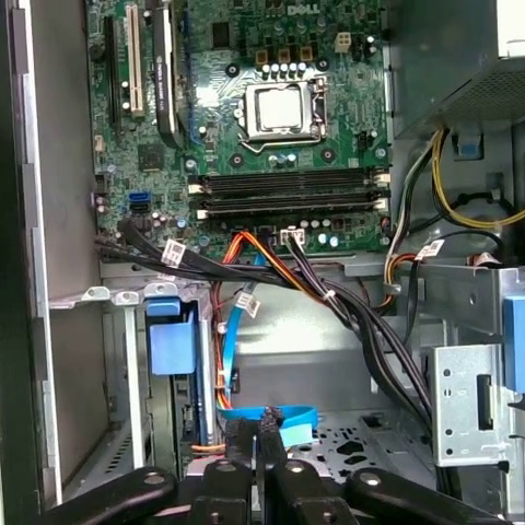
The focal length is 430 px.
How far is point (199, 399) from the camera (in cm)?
23.5
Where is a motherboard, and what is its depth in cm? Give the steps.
Pixel: (240, 114)
Endpoints: (93, 129), (386, 129)
Apparent span = 386 - 93 = 293 px
True span ≈ 24.3 cm
Distance = focal length * true span / apparent span = 430 * 24.3 / 293 = 35.7 cm
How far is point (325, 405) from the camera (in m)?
0.378
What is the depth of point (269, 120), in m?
0.351
